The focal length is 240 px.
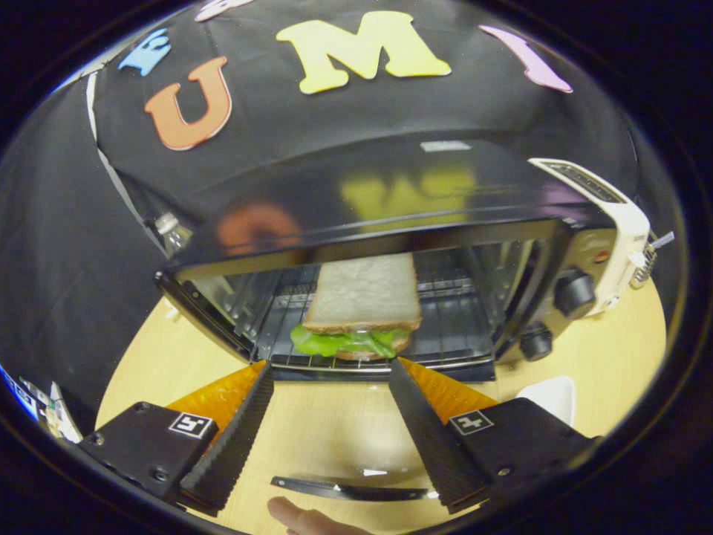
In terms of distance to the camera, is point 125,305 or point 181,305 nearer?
point 181,305

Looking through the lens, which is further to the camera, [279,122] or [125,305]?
[125,305]

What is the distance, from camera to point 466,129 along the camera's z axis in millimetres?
414

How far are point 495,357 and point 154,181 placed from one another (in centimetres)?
90.5

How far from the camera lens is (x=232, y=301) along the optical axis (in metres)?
0.212

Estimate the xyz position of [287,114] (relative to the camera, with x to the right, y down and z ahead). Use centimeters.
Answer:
(-13.8, -39.3, 41.4)

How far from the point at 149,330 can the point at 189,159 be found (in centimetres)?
52.5

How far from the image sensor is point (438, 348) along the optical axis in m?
0.223

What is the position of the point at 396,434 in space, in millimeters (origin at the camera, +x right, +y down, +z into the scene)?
(46, 179, 174)

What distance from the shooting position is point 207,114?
38.9cm

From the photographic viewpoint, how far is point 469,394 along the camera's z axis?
92mm

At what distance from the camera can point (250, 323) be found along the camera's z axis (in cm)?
23.6

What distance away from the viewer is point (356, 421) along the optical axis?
0.195 meters

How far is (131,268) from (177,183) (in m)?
0.356

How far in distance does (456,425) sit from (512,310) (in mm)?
130

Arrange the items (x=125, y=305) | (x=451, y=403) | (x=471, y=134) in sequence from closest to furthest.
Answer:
(x=451, y=403)
(x=471, y=134)
(x=125, y=305)

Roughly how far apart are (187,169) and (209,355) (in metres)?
0.558

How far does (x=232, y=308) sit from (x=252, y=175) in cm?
45.3

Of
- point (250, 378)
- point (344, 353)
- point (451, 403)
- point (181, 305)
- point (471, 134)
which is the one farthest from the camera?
point (471, 134)

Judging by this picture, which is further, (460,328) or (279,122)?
(279,122)

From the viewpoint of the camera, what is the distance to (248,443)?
0.070m

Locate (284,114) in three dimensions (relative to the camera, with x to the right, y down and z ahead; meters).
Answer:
(-0.146, -0.393, 0.415)

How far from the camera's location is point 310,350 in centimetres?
23.2
